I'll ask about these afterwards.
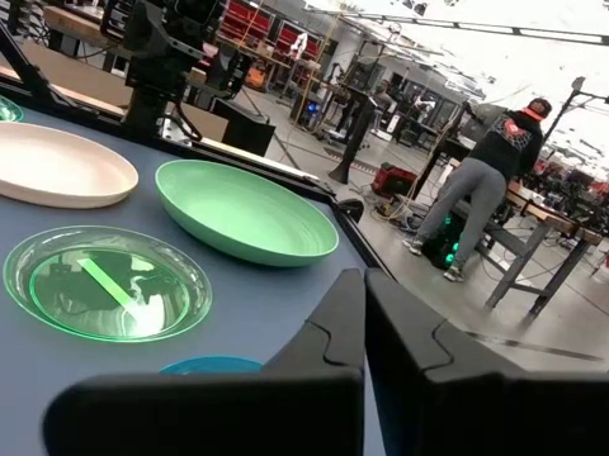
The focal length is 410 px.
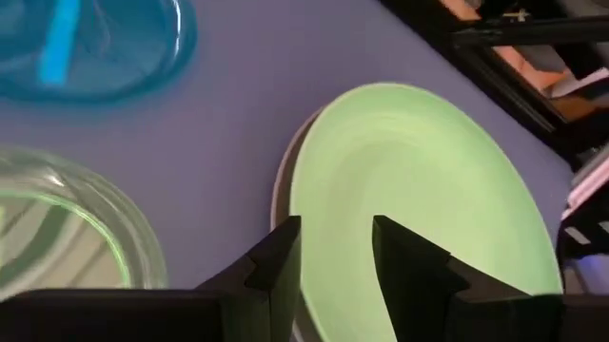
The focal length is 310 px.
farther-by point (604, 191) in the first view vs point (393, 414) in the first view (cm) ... 328.7
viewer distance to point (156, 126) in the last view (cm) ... 19.7
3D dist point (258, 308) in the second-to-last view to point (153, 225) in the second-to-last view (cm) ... 15.9
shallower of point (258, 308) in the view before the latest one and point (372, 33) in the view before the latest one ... point (258, 308) in the view before the latest one
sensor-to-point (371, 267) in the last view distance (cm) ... 22.7
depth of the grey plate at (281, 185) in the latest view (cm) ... 20.5
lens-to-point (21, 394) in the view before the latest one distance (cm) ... 23.5
